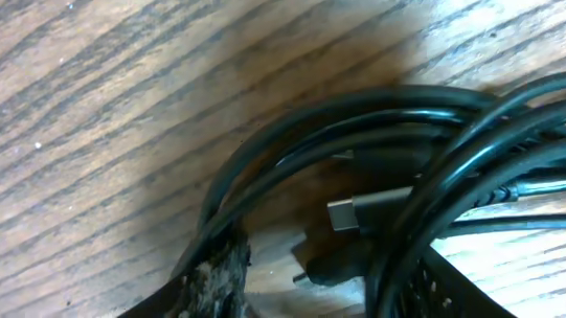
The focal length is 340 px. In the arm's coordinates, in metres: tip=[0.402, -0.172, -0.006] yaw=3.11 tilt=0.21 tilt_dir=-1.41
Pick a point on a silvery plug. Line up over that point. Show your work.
Silvery plug: at (358, 212)
Where the gripper would land: (324, 250)
Error right in the picture ≈ 0.009 m
Error up in the picture ≈ 0.014 m
Picture right, in the arm's axes = (cos(yaw), sin(yaw)) = (cos(3.11), sin(3.11)) = (-1.000, 0.032)
Picture up, in the arm's axes = (-sin(yaw), cos(yaw)) = (-0.032, -1.000)
Move = error right * picture right + error up * picture up = 0.009 * (-1.000, 0.032) + 0.014 * (-0.032, -1.000) = (-0.009, -0.014) m
New position = tip + move = (0.402, -0.172) + (-0.009, -0.014) = (0.393, -0.186) m
Length of the move = sqrt((-0.009)^2 + (-0.014)^2) = 0.017 m
Lined up to begin with (within 0.02 m)? 0.017 < 0.02, so yes
